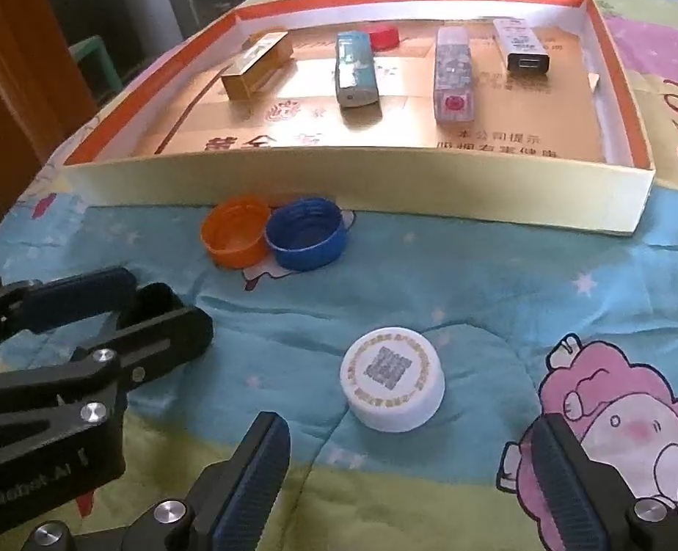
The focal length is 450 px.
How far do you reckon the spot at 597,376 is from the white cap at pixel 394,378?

6.3 cm

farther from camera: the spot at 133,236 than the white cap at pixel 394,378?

Yep

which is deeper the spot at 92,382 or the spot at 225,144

The spot at 225,144

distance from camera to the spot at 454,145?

20.2 cm

